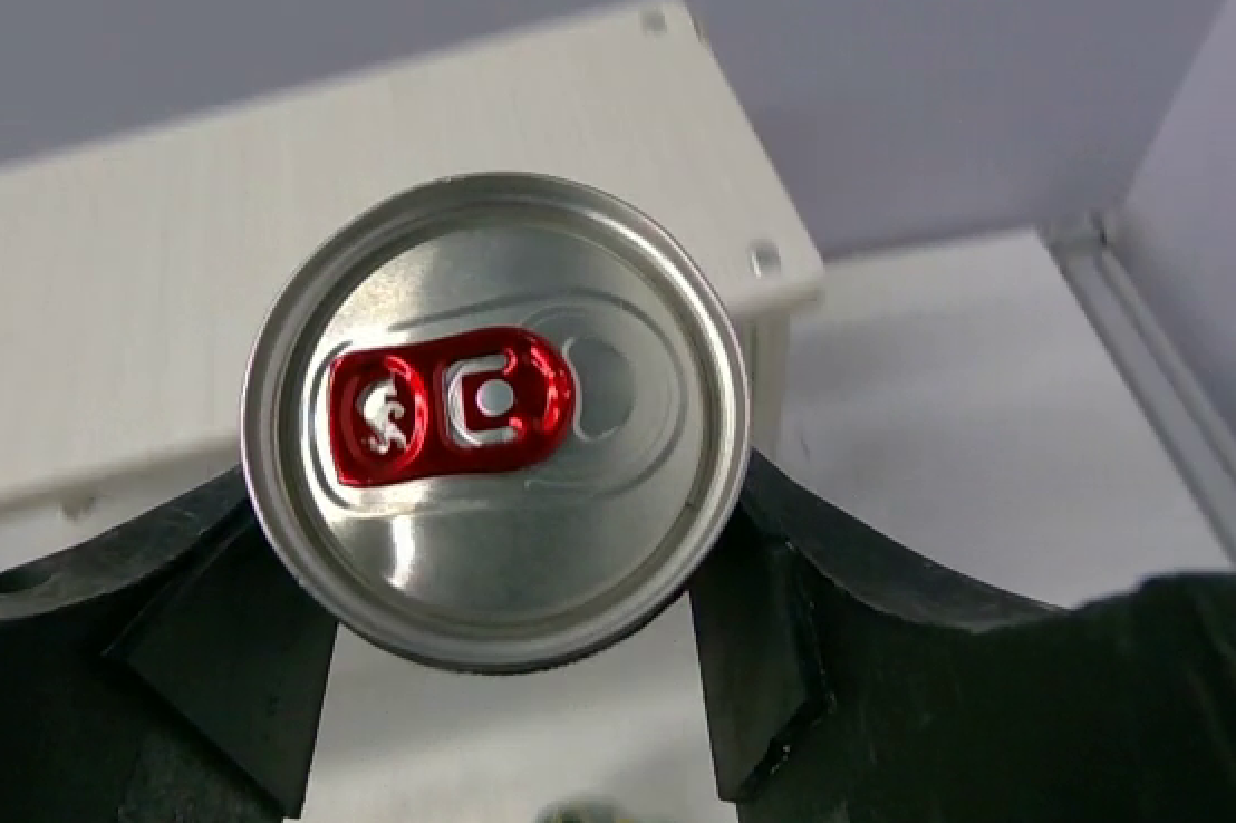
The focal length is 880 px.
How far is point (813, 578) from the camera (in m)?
0.076
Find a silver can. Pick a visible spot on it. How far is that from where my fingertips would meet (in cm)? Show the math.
Where the fingertips would meet: pixel (517, 423), depth ≈ 14.9 cm
Silver can: pixel (498, 391), depth ≈ 9.5 cm
Forward = object depth - fingertip depth = 9.5 - 14.9 = -5.4 cm
Right of the fingertips ≈ 0.0 cm
Down from the fingertips ≈ -1.0 cm
Distance = √(forward² + right² + down²) = √((-5.4)² + 0.0² + (-1.0)²) = 5.5 cm
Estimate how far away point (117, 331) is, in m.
0.352
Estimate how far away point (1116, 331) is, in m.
0.672
